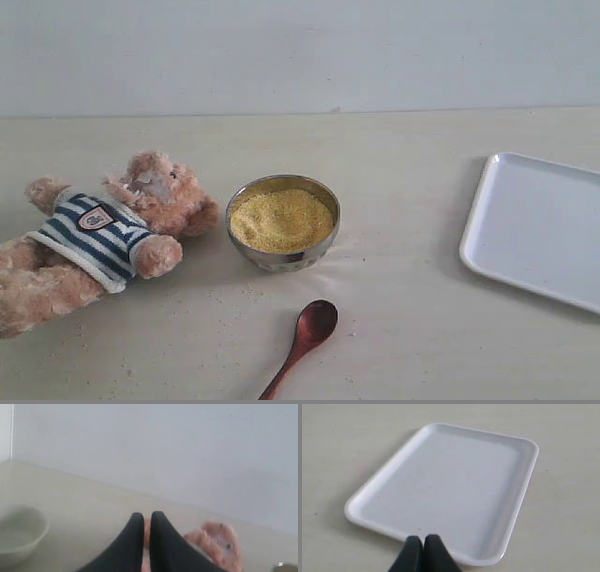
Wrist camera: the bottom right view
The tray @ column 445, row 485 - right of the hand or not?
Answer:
yes
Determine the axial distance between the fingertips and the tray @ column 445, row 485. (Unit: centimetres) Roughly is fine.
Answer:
28 cm in the pointing direction.
